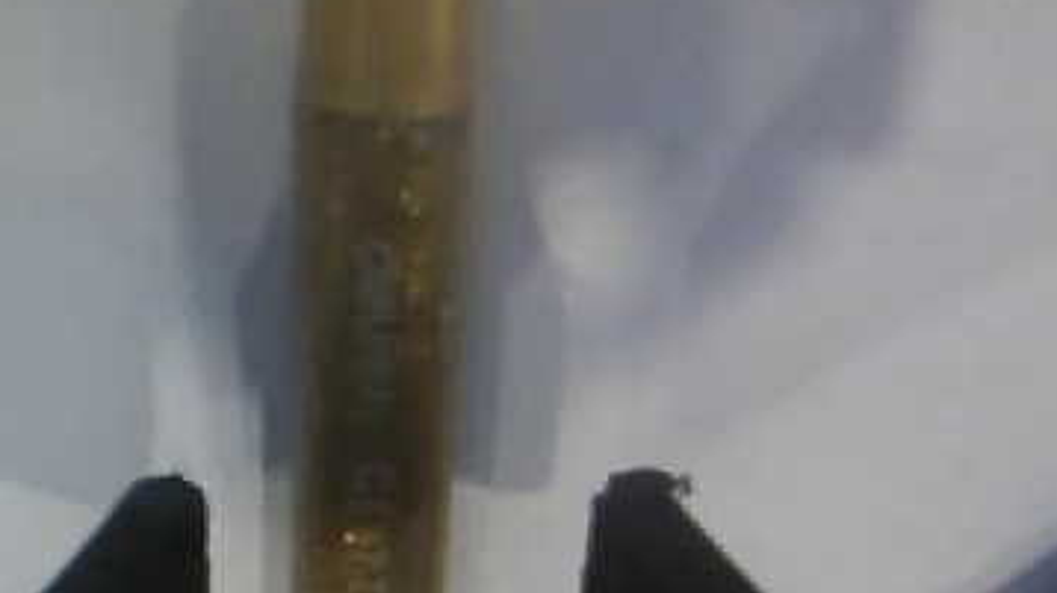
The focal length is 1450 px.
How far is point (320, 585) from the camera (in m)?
0.125
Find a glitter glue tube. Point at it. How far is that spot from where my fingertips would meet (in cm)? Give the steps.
Where the fingertips would meet: at (401, 580), depth ≈ 12.0 cm
Glitter glue tube: at (382, 140), depth ≈ 10.7 cm
Forward = object depth − fingertip depth = 10.7 − 12.0 = -1.3 cm
Right of the fingertips ≈ -0.2 cm
Down from the fingertips ≈ -3.6 cm
Total distance = √(forward² + right² + down²) = √((-1.3)² + (-0.2)² + (-3.6)²) = 3.8 cm
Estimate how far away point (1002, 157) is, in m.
0.123
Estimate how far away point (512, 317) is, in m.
0.126
